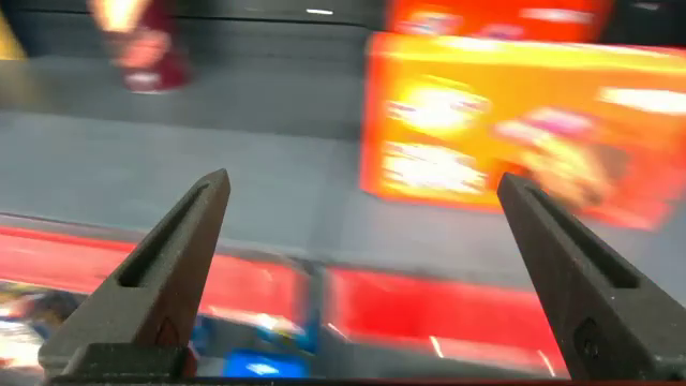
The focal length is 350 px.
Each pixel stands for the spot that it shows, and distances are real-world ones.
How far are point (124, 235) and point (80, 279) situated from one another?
4.7 centimetres

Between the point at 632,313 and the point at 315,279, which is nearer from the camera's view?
the point at 632,313

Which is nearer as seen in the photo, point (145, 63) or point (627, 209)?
point (627, 209)

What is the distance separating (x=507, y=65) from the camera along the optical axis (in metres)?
0.173

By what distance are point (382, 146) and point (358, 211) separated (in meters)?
0.047

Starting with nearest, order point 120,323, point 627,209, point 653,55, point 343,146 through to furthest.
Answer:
1. point 120,323
2. point 653,55
3. point 627,209
4. point 343,146

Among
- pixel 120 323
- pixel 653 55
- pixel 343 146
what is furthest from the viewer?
pixel 343 146

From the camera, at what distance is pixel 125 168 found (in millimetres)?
266

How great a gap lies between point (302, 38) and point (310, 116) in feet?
0.396

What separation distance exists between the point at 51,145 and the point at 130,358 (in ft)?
1.047

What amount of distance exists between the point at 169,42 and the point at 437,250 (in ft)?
1.094

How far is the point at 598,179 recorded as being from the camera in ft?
0.694

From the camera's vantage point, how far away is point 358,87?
37.7cm

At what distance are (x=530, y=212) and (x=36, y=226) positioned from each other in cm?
28.2

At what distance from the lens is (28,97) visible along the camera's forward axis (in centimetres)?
35.9

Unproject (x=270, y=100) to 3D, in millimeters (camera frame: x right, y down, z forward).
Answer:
(-73, -93, 354)

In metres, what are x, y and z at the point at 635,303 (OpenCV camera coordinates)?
(0.060, 0.023, 0.072)

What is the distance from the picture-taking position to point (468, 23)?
32.4 centimetres

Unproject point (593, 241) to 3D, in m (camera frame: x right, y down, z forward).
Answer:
(0.063, 0.012, 0.087)

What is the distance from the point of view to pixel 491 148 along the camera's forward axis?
0.667 ft

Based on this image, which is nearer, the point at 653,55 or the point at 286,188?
the point at 653,55

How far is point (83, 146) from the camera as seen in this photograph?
29.0 centimetres

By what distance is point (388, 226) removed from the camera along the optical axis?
8.66 inches
